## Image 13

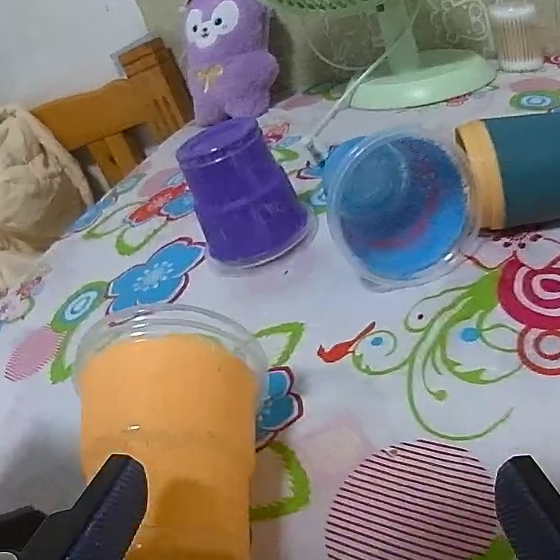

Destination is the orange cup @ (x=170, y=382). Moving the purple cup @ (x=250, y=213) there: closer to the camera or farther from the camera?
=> Closer.
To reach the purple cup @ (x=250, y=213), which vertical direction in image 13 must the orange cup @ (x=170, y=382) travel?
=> Up.
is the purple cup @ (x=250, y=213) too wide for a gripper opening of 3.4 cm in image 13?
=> Yes.
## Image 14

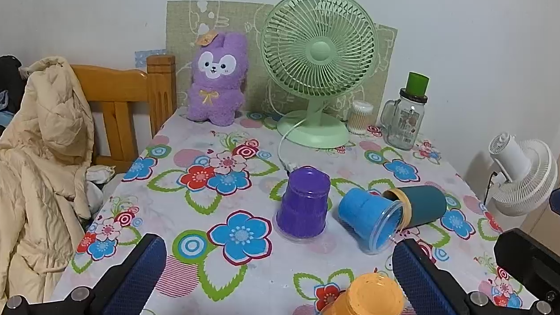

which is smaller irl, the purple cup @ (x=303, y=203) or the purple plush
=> The purple cup.
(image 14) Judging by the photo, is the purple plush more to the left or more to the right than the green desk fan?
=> Left.
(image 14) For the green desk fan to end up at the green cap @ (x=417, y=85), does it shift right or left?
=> Right.
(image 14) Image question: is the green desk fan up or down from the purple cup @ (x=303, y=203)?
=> Up.
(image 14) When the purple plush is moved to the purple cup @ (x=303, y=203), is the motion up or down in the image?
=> Down.
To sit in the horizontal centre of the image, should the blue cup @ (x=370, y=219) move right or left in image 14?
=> Left.
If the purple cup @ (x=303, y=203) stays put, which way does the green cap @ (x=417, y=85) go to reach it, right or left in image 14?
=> Left.
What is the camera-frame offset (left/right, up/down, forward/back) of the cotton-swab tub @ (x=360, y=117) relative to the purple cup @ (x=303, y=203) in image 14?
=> Right by 17.7 cm; up by 15.8 cm; forward by 33.4 cm.
